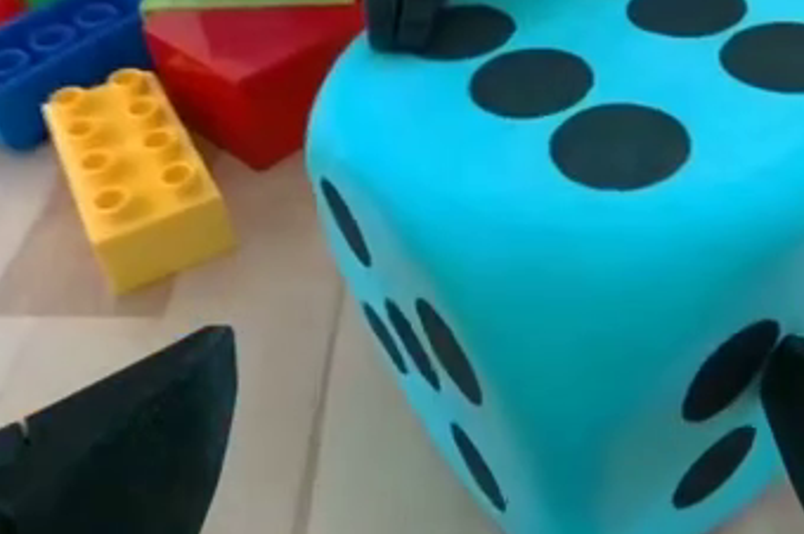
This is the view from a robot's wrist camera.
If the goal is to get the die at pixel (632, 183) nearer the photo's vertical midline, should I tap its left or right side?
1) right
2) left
1
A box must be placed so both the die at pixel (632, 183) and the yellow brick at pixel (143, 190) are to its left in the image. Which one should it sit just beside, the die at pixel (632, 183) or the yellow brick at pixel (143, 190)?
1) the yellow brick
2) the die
2
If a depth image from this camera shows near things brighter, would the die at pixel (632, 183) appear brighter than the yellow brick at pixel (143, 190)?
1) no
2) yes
2
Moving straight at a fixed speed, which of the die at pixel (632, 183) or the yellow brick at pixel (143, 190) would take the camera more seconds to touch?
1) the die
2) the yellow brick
2
